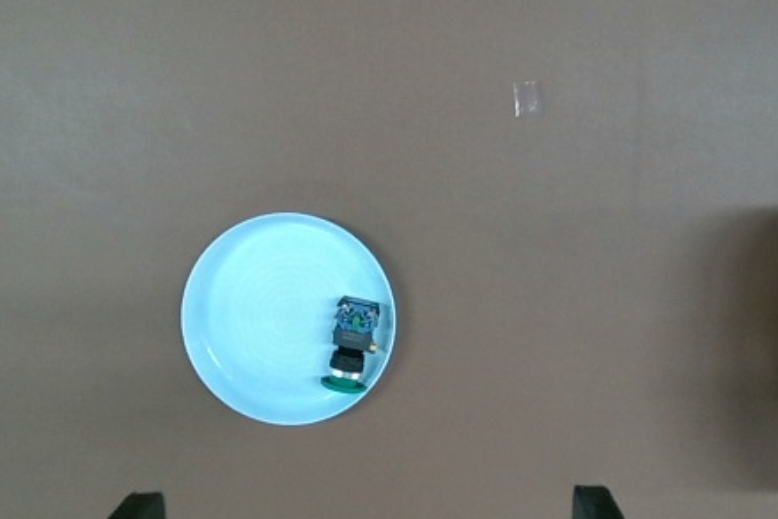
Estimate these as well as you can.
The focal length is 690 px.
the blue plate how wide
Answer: Around 7.2 inches across.
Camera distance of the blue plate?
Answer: I'd say 23.5 inches.
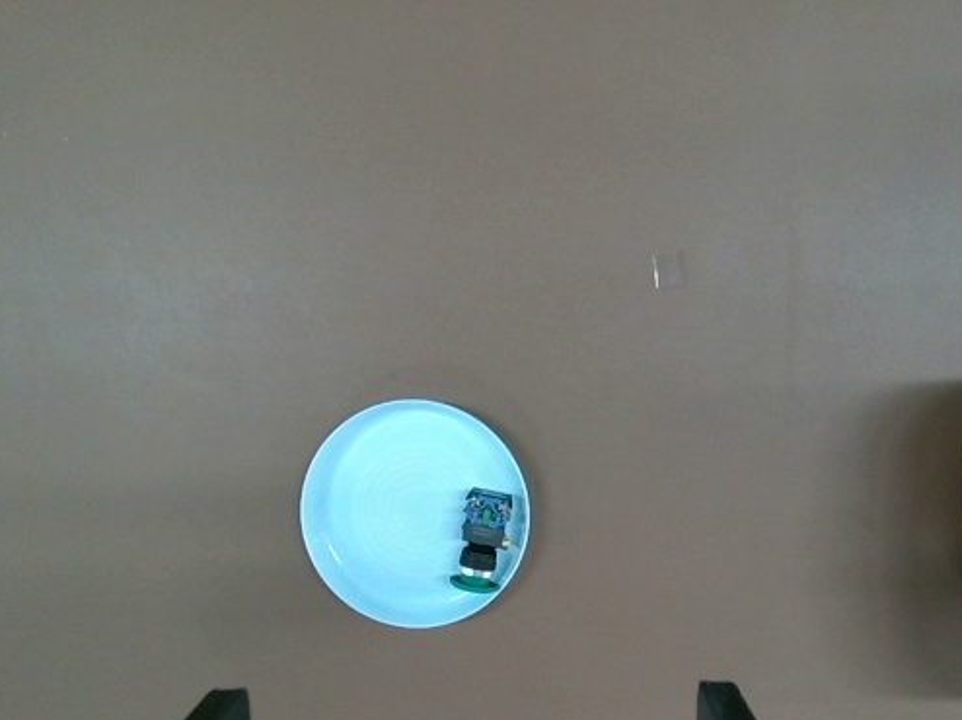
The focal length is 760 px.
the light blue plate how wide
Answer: Around 7.2 inches across.
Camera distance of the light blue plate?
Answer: I'd say 24.0 inches.
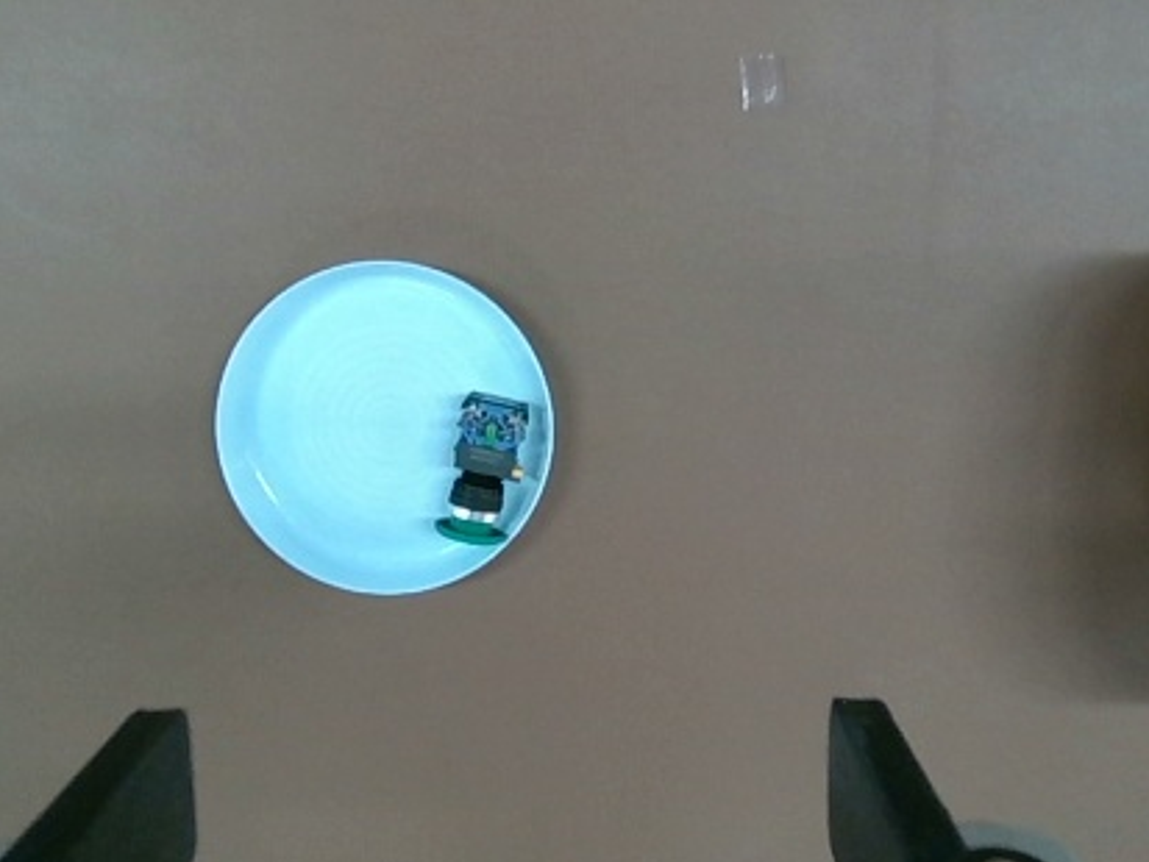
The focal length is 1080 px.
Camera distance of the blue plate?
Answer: I'd say 23.5 inches.
